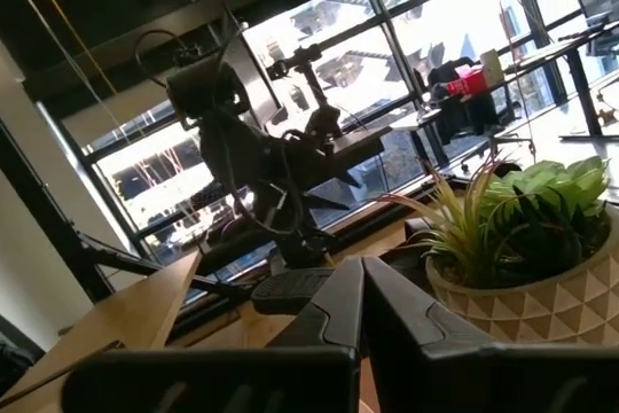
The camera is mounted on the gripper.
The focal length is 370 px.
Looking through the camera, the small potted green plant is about 0.219 metres away.
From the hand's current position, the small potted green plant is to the right.
